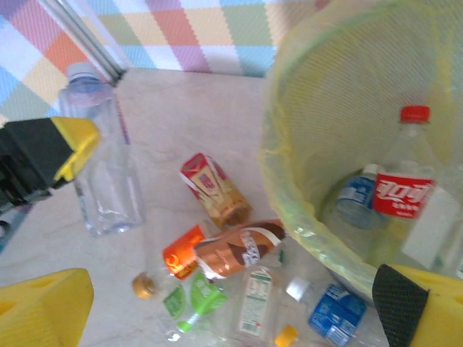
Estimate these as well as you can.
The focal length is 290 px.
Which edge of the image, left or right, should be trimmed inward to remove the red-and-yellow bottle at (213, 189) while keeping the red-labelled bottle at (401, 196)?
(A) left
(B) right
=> (A) left
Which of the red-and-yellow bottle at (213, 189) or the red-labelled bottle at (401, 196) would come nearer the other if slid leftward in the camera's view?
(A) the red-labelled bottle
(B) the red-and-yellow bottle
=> (A) the red-labelled bottle
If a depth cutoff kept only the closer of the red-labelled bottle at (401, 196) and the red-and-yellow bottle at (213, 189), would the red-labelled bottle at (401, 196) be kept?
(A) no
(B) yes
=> (B) yes
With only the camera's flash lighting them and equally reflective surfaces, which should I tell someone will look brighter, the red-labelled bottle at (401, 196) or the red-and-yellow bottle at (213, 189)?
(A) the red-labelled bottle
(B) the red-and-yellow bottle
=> (A) the red-labelled bottle
